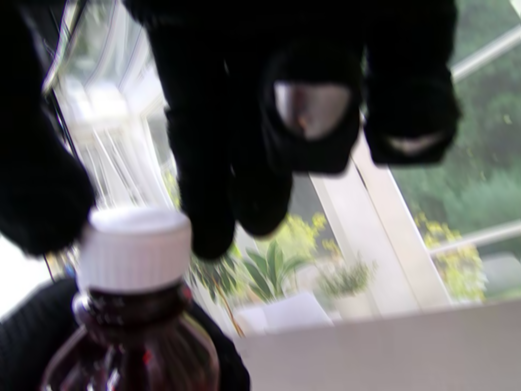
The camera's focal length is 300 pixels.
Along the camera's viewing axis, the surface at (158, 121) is 855 mm out.
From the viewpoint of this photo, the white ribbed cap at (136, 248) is 78 mm away.
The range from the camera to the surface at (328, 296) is 542 mm.
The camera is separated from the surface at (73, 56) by 1156 mm.
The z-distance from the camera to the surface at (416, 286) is 432 mm.
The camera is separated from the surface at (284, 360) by 478 mm.
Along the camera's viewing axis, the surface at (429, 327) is 369 mm out.
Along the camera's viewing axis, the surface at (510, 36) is 321 mm out.
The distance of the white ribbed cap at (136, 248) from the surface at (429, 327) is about 417 mm.
